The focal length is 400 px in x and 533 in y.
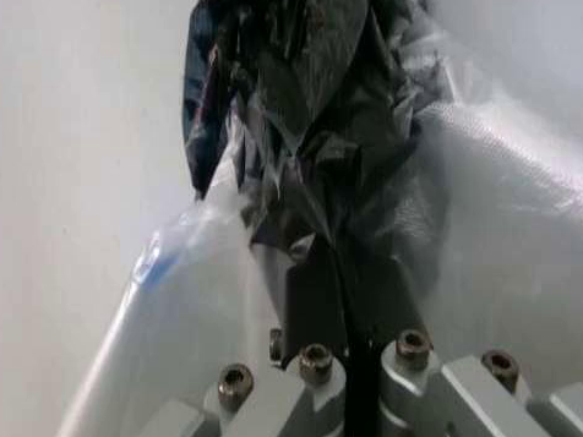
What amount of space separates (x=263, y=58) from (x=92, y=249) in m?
0.192

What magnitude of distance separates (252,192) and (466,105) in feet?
0.247

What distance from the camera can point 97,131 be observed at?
240 millimetres

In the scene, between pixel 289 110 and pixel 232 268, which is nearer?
pixel 289 110

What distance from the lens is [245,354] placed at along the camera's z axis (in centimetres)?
16.8

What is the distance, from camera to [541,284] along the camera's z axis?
0.340 feet

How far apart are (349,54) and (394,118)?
0.061ft

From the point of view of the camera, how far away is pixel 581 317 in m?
0.098

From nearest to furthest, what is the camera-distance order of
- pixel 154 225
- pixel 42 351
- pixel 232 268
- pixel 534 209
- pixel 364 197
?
1. pixel 534 209
2. pixel 364 197
3. pixel 232 268
4. pixel 154 225
5. pixel 42 351

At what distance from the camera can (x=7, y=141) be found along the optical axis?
293mm

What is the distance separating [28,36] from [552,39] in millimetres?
288

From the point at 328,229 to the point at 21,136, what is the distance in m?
0.264

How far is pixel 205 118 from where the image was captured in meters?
0.134

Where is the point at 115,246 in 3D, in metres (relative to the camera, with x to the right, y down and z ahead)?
(-0.110, 0.013, 0.248)

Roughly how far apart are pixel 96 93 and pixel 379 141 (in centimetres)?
18.8

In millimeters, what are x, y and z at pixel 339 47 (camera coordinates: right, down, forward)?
(14, -36, 113)

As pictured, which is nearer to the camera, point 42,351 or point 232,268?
point 232,268

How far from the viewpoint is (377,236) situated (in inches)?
5.14

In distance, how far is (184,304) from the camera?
0.176 metres

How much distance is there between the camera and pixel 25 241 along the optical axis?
30.5cm

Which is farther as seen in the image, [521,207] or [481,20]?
[481,20]

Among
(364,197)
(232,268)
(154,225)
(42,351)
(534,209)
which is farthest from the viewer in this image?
(42,351)

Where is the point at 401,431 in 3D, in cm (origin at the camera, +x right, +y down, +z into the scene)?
(2.4, 3.6, 8.6)
